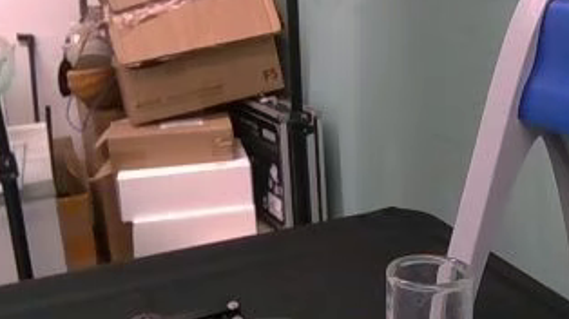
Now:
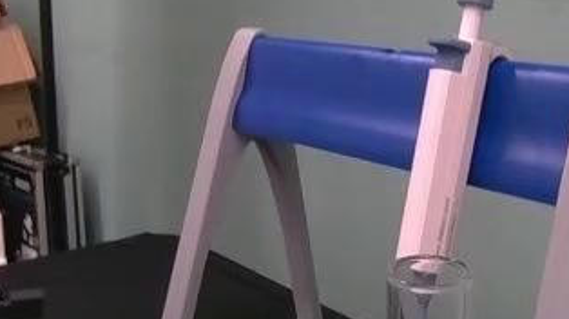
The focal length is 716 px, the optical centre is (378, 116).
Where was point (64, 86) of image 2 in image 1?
[307, 39]
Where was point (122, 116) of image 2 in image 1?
[362, 71]
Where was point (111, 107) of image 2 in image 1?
[352, 61]
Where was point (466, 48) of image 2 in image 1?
out of view
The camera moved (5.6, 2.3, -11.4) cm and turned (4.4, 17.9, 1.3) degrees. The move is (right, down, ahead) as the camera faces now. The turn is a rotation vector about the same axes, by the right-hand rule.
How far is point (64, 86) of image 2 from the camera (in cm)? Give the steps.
Match in image 1: (307, 39)
Lens distortion: small
Without the rotation = (307, 39) rotated by (-4.4, -17.9, -1.3) degrees = (65, 95)
Disparity in y = 95 - 86 = 9 px, too small to triangulate
Depth ≈ 177.5 cm
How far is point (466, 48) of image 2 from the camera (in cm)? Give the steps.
Match in image 1: out of view, so can't triangulate
Depth ≈ 35.6 cm
